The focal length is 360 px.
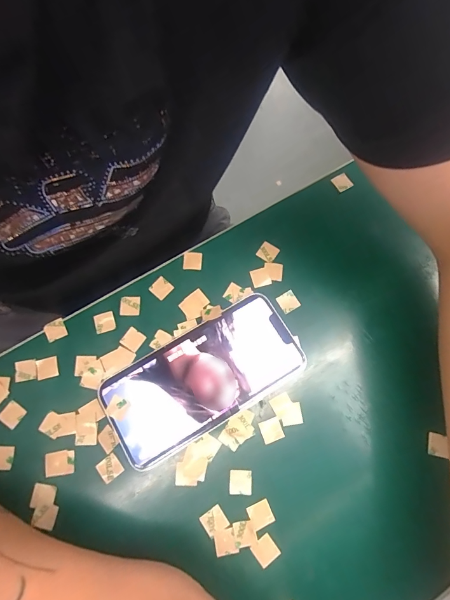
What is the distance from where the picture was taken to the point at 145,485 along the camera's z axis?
249mm

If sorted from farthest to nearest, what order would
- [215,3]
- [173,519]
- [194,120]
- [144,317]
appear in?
[144,317] → [173,519] → [194,120] → [215,3]

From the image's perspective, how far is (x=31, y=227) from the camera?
10.27 inches

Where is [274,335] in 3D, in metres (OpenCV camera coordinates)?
(0.037, 0.027, 0.272)

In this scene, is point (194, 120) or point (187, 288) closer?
point (194, 120)

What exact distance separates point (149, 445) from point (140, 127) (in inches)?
8.05

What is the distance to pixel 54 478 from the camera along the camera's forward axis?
250 mm

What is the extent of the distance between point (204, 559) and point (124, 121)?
27.6cm

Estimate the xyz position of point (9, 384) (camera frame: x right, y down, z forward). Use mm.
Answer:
(-161, 63, 269)

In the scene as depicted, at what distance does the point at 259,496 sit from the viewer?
0.816ft

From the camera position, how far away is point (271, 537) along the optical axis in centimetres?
24.1

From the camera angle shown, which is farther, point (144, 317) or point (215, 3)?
point (144, 317)

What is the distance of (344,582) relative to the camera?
23.6 cm

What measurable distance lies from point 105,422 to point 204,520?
0.097 meters

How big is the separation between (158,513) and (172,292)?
159 millimetres

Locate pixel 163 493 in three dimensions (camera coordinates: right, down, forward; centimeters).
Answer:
(-4.3, 13.4, 24.9)

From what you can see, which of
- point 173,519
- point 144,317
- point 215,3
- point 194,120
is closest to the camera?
point 215,3

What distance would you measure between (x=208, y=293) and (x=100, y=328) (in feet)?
0.295

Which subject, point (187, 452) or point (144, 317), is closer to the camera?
point (187, 452)

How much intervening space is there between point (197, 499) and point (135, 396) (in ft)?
0.271

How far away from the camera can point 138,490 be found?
0.248 metres

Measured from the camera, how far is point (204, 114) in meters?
0.214

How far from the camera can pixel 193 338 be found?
0.272 meters
